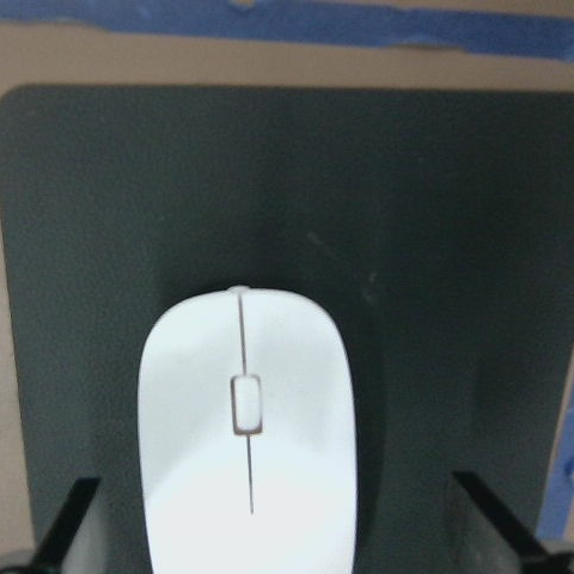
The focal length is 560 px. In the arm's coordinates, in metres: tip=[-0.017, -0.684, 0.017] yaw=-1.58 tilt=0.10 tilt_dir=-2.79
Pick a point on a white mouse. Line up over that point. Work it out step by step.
White mouse: pixel (248, 427)
Where the gripper would land: (271, 487)
Gap right in the picture ≈ -0.007 m
Gap up in the picture ≈ 0.024 m
Picture right, in the arm's axes = (cos(yaw), sin(yaw)) = (cos(-1.58), sin(-1.58)) = (-0.009, -1.000)
Picture up, in the arm's axes = (-sin(yaw), cos(yaw)) = (1.000, -0.009)
Move = gap right · picture right + gap up · picture up = -0.007 · (-0.009, -1.000) + 0.024 · (1.000, -0.009) = (0.024, 0.007) m
Goal = tip + move = (-0.017, -0.684) + (0.024, 0.007) = (0.007, -0.677) m
Length of the move = √(0.024² + 0.007²) = 0.025 m
Already lined up (within 0.02 m)? 0.025 ≥ 0.02, so no
